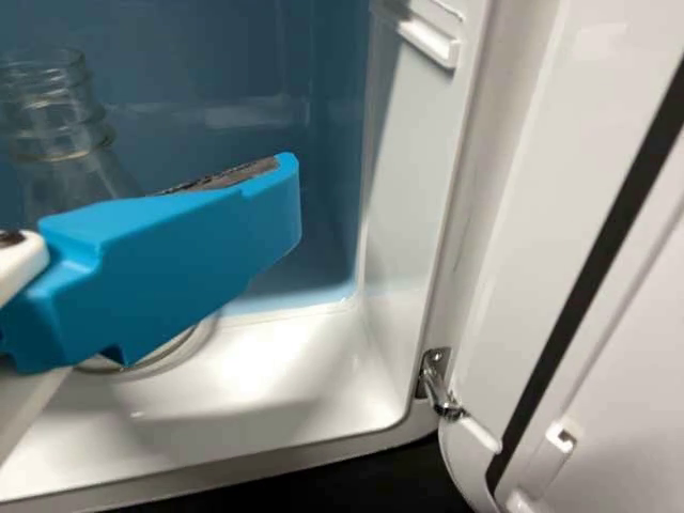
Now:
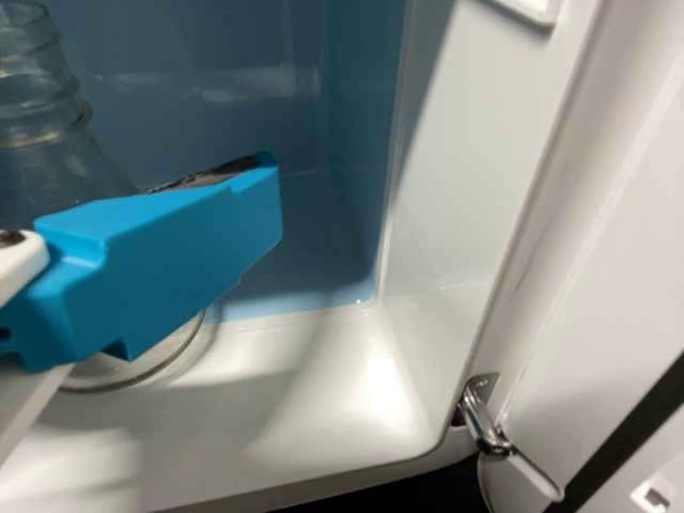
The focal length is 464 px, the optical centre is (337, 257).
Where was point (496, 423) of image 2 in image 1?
[449, 391]
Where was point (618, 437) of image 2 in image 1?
[531, 386]
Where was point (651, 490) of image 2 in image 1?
[563, 430]
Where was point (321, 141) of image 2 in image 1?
[311, 161]
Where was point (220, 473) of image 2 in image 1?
[217, 442]
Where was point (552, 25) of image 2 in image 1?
[453, 68]
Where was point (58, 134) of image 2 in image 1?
[86, 152]
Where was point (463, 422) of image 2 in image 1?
[425, 394]
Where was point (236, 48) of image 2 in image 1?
[236, 81]
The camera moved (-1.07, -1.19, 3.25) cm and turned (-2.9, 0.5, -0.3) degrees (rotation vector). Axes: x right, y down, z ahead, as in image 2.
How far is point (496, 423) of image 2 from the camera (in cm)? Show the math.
Match in image 1: (449, 391)
Lens distortion: small
Corrected for the turn = (449, 391) rotated by (2.9, -0.5, 0.3) degrees = (443, 366)
Shift in y = 366 − 423 = -57 px
Pixels from centre = 366 − 257 = 109 px
Depth = (focal length × move down − pixels from centre × move ahead) ÷ shift = (464 × (-1.19) − 109 × 3.25) ÷ (-57) = (-552.16 − 354.25) ÷ (-57) = -906.41 ÷ (-57) = 15.9 cm
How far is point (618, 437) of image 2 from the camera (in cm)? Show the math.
Match in image 1: (531, 386)
Lens distortion: small
Corrected for the turn = (531, 386) rotated by (2.9, -0.5, 0.3) degrees = (523, 362)
Shift in x = 523 − 618 = -95 px
Pixels from centre = 523 − 337 = 186 px
Depth = (focal length × move right − pixels from centre × move ahead) ÷ shift = (464 × (-1.07) − 186 × 3.25) ÷ (-95) = (-496.48 − 604.5) ÷ (-95) = -1100.98 ÷ (-95) = 11.6 cm
